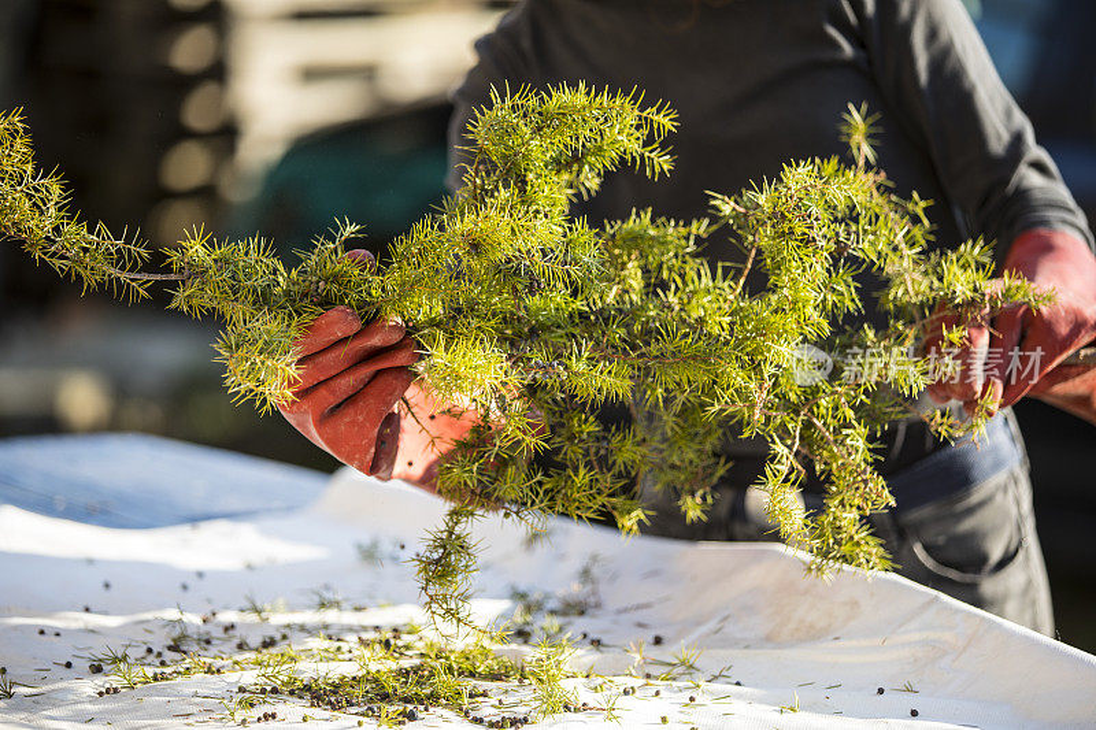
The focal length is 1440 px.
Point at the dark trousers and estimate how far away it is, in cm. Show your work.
Pixel: (930, 526)
Edge pixels: (647, 506), (1037, 538)
Size in pixels = √((1037 − 647)² + (538 − 506)²) = 391 px
Real size ≈ 39.1 cm
Distance from the camera = focal length × real size / size in pixels = 1440 × 39.1 / 391 = 144.0 cm
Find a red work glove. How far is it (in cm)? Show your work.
Pixel: (371, 397)
Edge pixels: (311, 323), (434, 485)
Size in pixels = √((434 − 311)² + (485 − 323)²) = 203 px
Real size ≈ 15.7 cm
Distance from the camera = focal length × real size / size in pixels = 1440 × 15.7 / 203 = 111.4 cm
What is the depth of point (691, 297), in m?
1.079
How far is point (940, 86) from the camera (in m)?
1.366
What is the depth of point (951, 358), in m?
1.127
